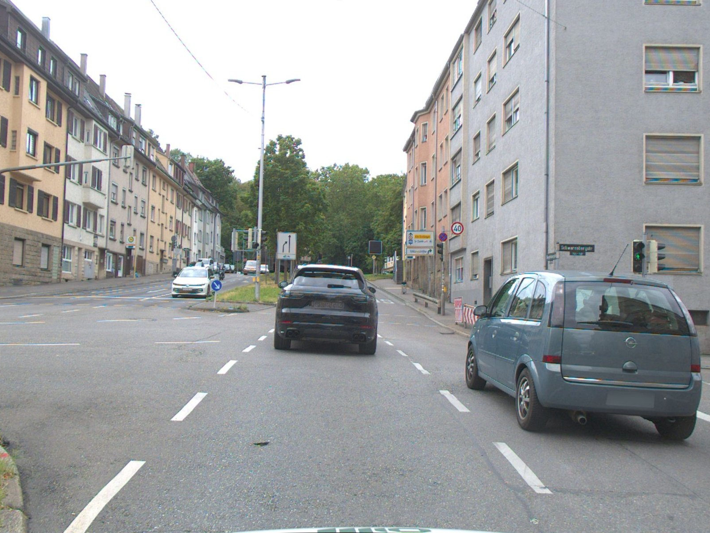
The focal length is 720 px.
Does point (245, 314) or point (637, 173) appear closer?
point (637, 173)

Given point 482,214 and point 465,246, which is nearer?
point 482,214

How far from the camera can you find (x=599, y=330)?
6520 mm

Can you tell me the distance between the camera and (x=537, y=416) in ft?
23.3

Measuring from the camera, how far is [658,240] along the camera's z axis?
22533 millimetres

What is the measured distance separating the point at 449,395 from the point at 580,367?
271cm

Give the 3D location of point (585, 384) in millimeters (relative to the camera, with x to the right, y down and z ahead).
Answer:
(2084, 1016, 6545)

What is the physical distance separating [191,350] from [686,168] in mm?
17081

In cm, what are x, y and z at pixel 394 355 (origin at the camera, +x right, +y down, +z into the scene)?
(75, 162, 1360)

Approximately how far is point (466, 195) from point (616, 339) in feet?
99.8

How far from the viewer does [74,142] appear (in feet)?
163

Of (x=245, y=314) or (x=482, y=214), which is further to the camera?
(x=482, y=214)

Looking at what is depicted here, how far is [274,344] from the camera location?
1465 centimetres

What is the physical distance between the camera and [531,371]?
286 inches

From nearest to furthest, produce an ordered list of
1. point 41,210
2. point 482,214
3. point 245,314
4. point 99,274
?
point 245,314 → point 482,214 → point 41,210 → point 99,274

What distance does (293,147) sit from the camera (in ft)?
160

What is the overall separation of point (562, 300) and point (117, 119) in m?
59.9

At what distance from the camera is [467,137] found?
36665 millimetres

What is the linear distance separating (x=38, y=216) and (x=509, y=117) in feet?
97.7

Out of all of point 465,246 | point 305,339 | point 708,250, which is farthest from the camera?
point 465,246

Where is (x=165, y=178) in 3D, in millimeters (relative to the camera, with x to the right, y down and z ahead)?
(-20436, -9047, 76726)

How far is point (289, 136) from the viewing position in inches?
1934

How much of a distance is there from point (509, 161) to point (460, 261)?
1081 cm
